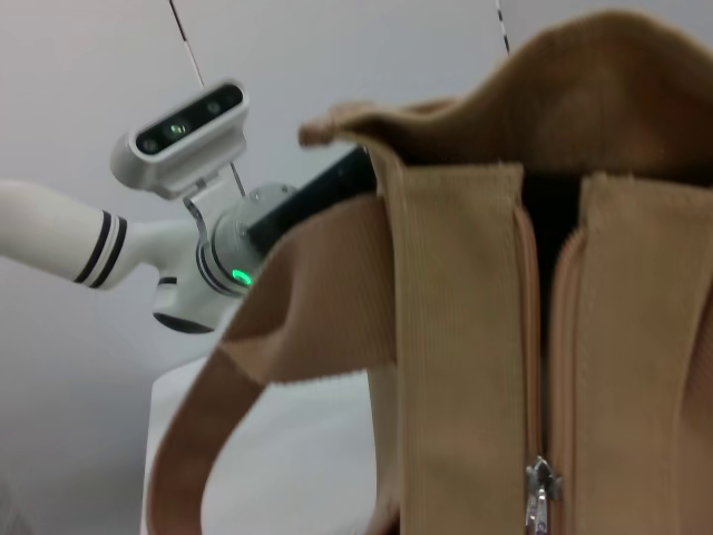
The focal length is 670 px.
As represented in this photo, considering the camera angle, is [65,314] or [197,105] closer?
[197,105]

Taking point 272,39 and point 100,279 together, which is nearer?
point 100,279

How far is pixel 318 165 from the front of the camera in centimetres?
84.6

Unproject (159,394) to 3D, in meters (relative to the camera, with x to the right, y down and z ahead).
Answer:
(-0.245, 0.150, 0.815)

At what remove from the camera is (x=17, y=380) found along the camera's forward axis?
804 millimetres

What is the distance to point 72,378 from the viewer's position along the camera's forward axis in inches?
32.34

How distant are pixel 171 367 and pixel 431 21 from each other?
0.542 m

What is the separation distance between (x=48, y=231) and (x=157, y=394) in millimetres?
414

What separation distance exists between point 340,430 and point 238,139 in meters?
0.307

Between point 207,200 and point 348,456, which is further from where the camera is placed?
point 348,456

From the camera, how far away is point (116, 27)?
74.6 cm

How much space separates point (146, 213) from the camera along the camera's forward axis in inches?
31.45

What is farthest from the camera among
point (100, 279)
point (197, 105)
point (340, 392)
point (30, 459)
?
point (30, 459)

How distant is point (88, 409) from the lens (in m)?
0.835

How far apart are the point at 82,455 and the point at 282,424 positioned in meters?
0.347

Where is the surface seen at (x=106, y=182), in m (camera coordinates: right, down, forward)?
(-0.295, -0.099, 0.778)

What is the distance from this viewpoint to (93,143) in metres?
0.765

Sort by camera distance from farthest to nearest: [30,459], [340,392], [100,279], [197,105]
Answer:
[30,459] → [340,392] → [100,279] → [197,105]

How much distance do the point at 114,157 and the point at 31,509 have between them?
25.79 inches

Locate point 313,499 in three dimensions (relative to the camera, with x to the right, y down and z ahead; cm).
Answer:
(-3.9, 18.0, 52.8)

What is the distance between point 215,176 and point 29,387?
54.8 centimetres

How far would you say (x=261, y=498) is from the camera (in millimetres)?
549

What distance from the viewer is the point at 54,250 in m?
0.450
